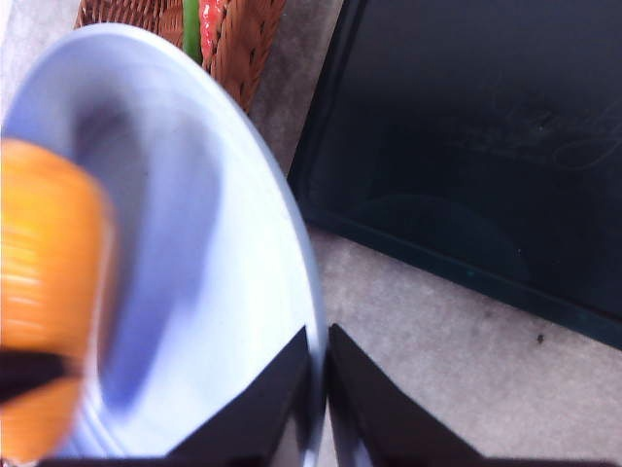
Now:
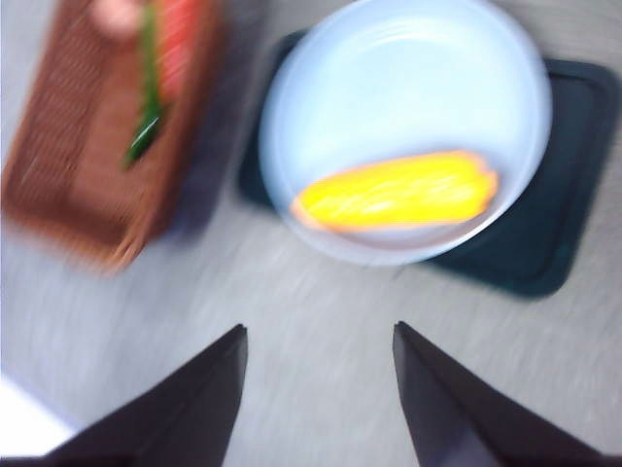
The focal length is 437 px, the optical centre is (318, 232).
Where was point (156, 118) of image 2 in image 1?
hidden
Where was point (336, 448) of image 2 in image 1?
out of view
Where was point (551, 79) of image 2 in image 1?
out of view
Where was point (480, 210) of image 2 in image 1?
out of view
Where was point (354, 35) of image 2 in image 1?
out of view
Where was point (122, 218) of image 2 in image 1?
hidden
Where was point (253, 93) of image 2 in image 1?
[318, 63]
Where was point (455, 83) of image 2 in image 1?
out of view
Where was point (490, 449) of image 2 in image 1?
on the gripper
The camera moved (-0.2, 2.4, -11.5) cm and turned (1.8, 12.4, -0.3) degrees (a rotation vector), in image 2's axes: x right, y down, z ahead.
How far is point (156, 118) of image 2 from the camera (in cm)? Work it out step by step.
In image 1: hidden, so can't triangulate
Estimated depth ≈ 40.1 cm
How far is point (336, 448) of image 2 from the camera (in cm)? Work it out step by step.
In image 1: out of view, so can't triangulate
Estimated depth ≈ 32.4 cm
